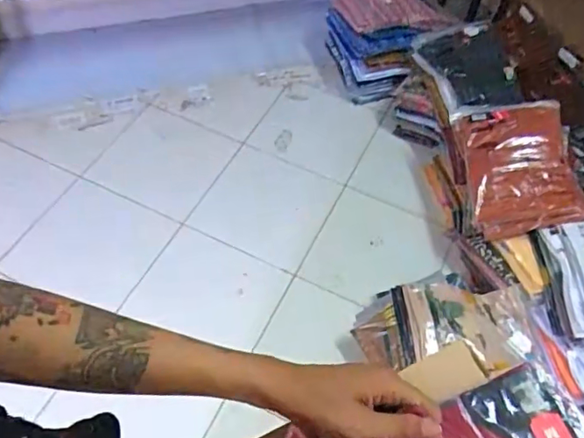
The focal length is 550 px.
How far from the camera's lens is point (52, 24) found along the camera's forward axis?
7.579 ft

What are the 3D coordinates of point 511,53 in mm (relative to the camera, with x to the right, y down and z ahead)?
(731, -549, 1805)

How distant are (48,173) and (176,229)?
54.4cm

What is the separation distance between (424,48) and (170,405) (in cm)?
149.4

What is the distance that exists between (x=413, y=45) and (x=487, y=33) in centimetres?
25.0

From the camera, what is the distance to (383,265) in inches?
65.39

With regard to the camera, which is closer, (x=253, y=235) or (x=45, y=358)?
(x=45, y=358)

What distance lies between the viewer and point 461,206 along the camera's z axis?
65.01 inches

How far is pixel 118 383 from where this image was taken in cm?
41.5

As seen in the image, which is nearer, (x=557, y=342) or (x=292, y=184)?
(x=557, y=342)

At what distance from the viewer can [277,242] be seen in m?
1.767

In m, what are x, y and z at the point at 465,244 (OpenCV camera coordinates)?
(0.509, 0.076, 1.595)

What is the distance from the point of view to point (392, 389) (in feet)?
1.424

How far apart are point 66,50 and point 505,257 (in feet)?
6.545

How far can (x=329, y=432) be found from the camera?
0.420 meters

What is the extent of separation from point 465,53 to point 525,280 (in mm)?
819

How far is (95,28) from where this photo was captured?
2344mm

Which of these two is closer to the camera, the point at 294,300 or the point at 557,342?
the point at 557,342

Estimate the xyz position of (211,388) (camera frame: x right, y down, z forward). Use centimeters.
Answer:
(-6.3, 13.3, 43.1)

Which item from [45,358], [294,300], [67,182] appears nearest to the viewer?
[45,358]

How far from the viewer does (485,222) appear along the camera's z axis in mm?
1530

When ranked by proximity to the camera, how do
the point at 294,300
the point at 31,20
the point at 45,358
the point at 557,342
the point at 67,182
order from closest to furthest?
1. the point at 45,358
2. the point at 557,342
3. the point at 294,300
4. the point at 67,182
5. the point at 31,20

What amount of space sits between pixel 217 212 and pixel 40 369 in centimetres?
144.5
